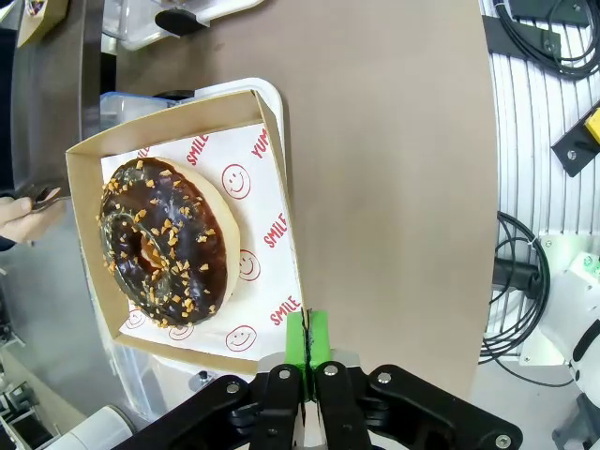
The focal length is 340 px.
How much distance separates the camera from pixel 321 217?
0.430 m

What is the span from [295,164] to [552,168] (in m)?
0.405

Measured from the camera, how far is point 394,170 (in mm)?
385

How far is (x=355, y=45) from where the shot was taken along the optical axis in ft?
1.210

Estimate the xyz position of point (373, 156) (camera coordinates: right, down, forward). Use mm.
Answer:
(88, -87, 390)

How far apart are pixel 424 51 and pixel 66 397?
4190 mm

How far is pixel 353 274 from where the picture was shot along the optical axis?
0.427 m

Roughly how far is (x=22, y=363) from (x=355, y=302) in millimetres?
5114

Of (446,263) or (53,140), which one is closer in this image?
(53,140)

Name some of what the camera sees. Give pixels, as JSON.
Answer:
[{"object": "chocolate donut", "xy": [165, 243]}]

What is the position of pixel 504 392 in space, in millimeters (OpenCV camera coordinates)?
(702, 557, 916)

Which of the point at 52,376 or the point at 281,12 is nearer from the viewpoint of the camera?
the point at 281,12

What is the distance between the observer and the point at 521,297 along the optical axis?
0.457m

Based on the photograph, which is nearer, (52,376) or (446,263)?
(446,263)

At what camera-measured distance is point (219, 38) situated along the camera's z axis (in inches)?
16.92

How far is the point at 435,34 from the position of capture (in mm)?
331

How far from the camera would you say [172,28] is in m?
0.416

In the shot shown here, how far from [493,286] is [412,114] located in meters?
0.299
